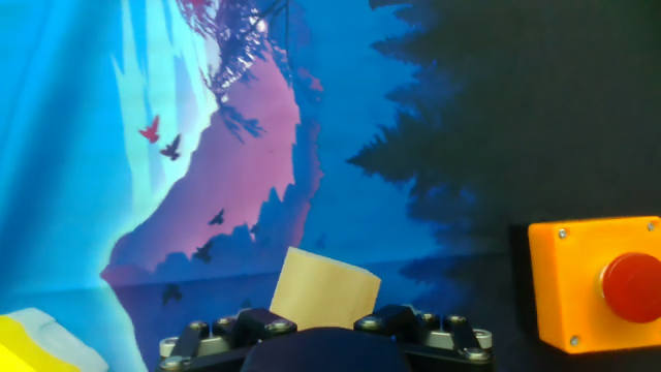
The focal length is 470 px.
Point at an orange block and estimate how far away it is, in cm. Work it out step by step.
Pixel: (589, 320)
Endpoints: (594, 219), (601, 350)
Size in pixels = sqrt((601 - 594)^2 + (350 - 219)^2) = 131 px
Actual size: about 7.8 cm
Depth = focal length * actual size / size in pixels = 470 * 7.8 / 131 = 28.0 cm
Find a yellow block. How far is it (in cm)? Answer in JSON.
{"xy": [326, 289], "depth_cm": 27.9}
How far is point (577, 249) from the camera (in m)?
0.284
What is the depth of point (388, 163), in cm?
34.5
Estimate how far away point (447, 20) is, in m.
0.357
